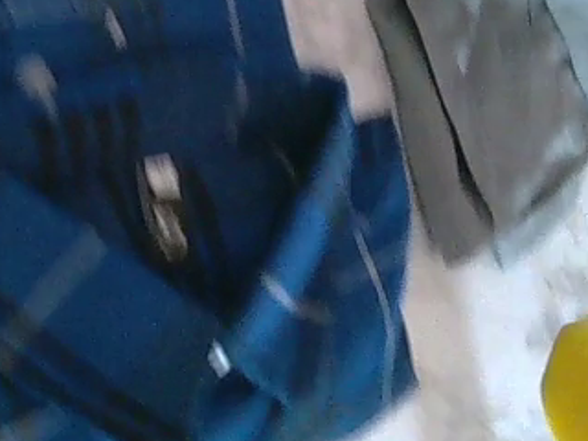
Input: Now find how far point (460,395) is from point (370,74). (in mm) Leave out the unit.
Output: 220
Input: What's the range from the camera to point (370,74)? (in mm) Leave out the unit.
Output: 409
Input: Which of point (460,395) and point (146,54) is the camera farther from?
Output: point (460,395)
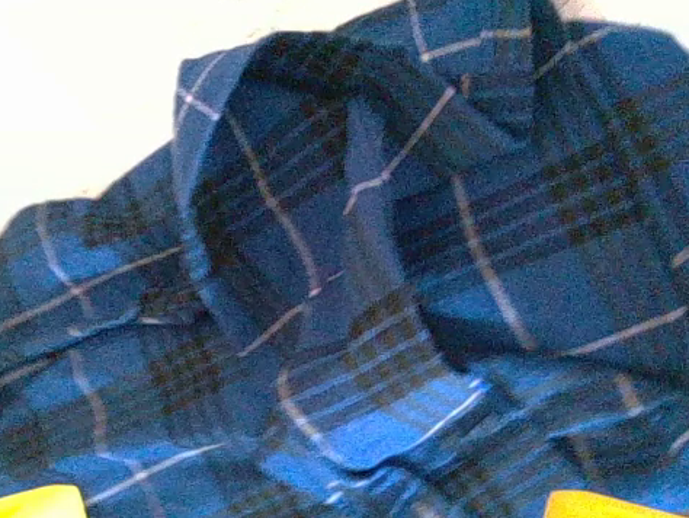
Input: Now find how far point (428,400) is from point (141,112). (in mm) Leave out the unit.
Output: 254
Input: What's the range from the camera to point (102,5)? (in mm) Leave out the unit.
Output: 373
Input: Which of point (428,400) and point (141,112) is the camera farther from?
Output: point (141,112)
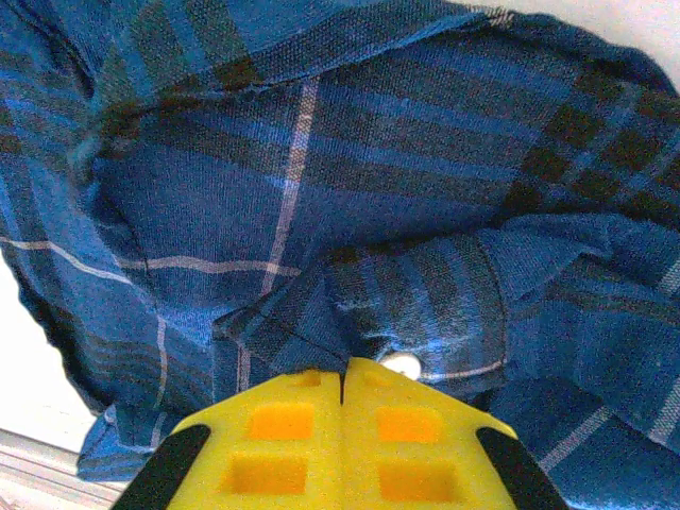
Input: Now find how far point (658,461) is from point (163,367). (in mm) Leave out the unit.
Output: 165
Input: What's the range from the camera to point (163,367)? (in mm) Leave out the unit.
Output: 173
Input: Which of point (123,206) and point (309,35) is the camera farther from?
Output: point (123,206)
